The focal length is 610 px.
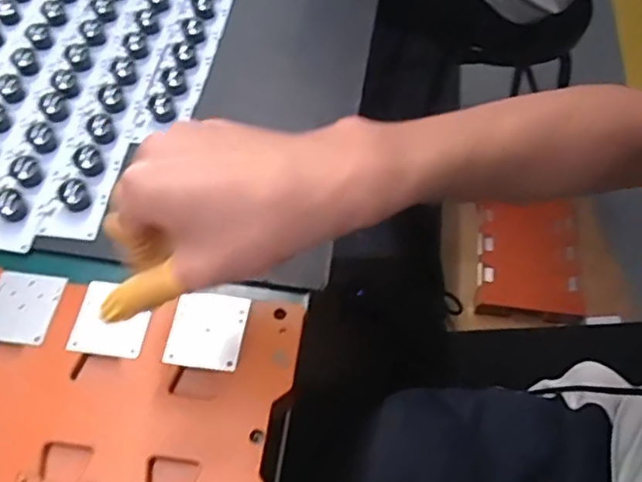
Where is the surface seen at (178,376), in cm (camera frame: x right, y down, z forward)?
(-8.5, 8.0, 36.3)

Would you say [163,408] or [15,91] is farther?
[15,91]

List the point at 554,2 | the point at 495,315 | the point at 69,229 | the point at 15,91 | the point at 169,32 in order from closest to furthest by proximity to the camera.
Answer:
the point at 69,229 → the point at 15,91 → the point at 169,32 → the point at 554,2 → the point at 495,315

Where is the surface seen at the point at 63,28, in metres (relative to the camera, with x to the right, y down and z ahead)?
(-0.238, -0.197, 0.567)

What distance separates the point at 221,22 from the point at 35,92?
0.176 metres

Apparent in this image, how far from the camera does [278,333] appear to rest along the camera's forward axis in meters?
0.377

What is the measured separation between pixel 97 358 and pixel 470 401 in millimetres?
317

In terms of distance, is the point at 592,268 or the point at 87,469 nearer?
the point at 87,469

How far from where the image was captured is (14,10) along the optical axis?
0.569 m

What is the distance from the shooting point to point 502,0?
0.885 m

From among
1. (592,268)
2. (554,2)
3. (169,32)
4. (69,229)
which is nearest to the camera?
(69,229)

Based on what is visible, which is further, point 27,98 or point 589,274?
point 589,274

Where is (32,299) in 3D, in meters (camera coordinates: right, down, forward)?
(-0.182, 0.037, 0.386)

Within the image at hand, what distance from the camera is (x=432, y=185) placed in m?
0.310

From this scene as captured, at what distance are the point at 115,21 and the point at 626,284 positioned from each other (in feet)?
3.249

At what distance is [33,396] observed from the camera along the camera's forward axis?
0.356 metres

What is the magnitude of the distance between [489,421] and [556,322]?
0.514m

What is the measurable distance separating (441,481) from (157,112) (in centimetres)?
37.8

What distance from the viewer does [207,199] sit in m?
0.271

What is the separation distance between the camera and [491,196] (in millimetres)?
355

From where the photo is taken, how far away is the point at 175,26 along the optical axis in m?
0.565

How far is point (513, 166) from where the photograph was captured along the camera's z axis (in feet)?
1.104

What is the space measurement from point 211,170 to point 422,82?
1156 millimetres
